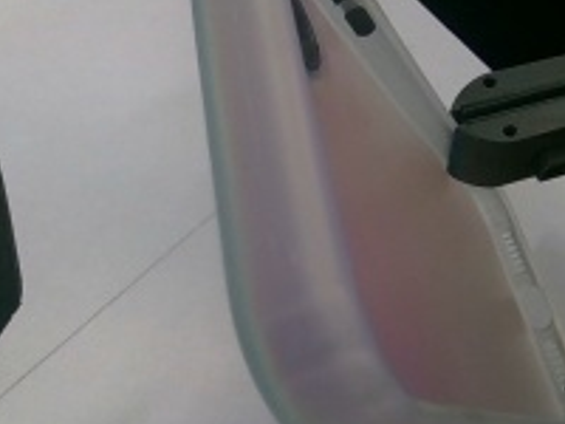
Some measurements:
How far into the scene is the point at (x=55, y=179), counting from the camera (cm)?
24.6 cm
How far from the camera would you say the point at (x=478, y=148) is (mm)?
148 mm
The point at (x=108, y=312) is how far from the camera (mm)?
228 mm
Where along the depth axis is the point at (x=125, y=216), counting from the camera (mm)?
254 mm
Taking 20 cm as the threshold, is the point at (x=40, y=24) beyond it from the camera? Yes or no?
yes
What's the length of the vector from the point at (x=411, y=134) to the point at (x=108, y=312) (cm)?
14.0 cm
